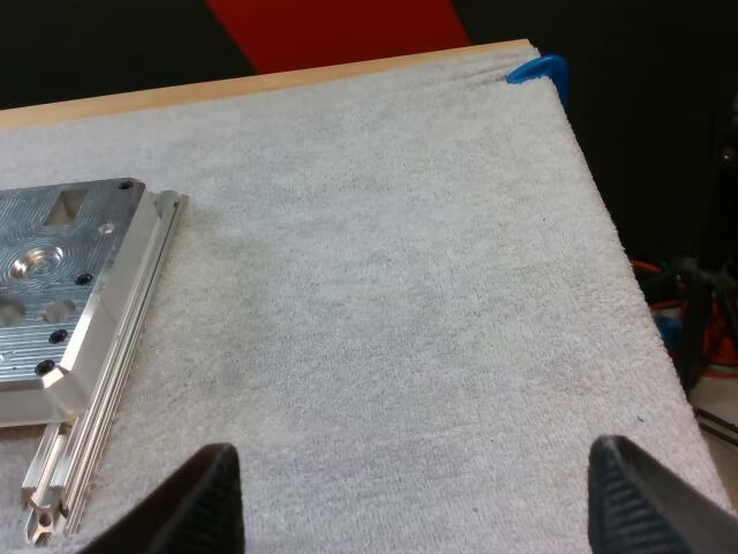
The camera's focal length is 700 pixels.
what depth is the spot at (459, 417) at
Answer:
About 393 millimetres.
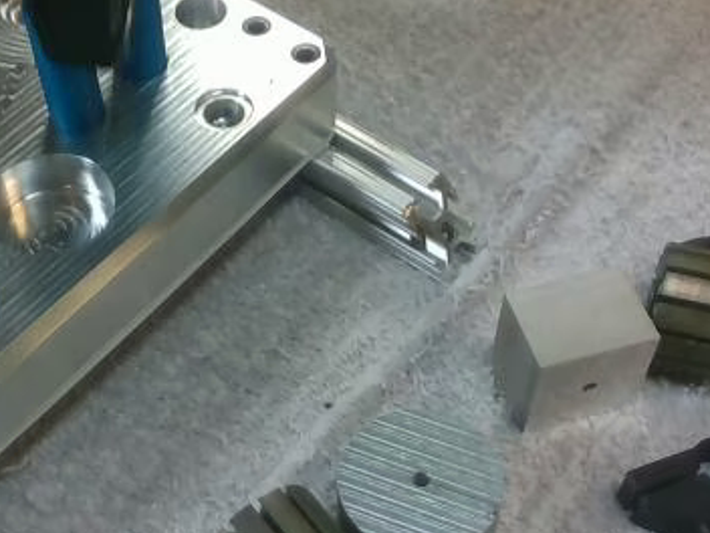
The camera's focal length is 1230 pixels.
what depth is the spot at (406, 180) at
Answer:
About 424 millimetres.
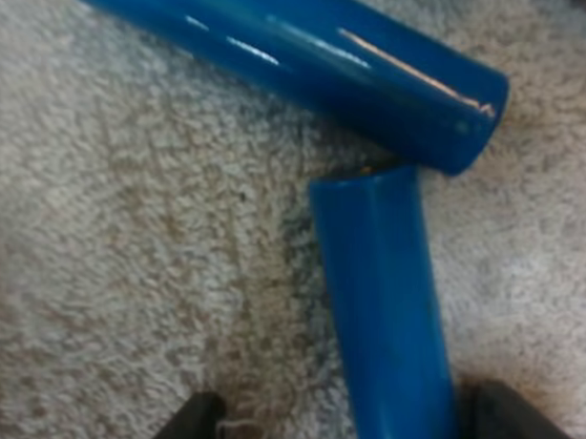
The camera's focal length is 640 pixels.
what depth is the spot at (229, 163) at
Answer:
About 107 millimetres.
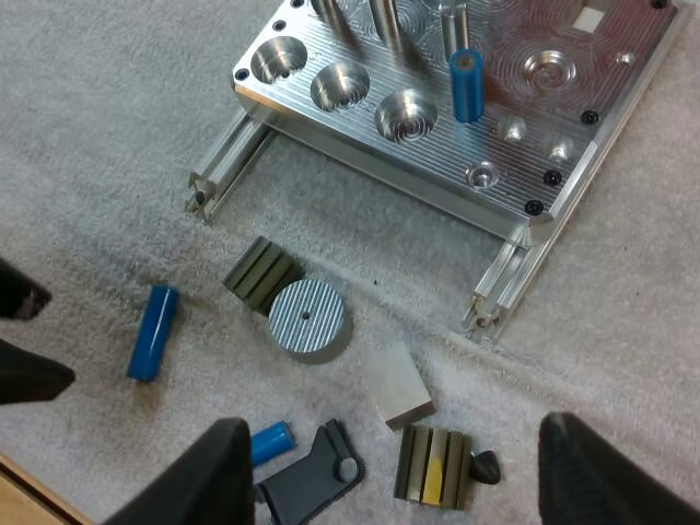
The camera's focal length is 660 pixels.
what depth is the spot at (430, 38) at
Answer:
About 444 millimetres.
